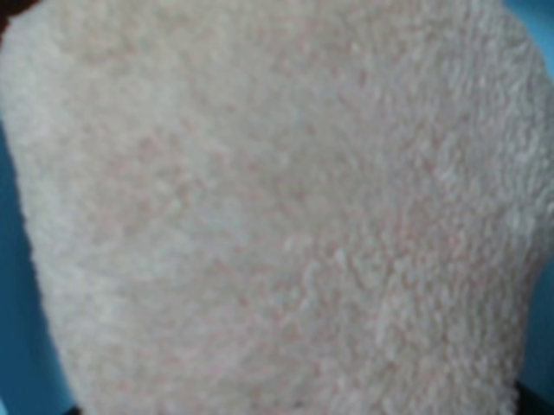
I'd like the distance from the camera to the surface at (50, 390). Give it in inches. 7.0
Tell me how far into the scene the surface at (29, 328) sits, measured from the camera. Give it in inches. 6.8
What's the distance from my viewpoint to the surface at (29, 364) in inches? 6.8
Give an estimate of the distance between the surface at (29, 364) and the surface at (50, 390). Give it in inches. 0.5
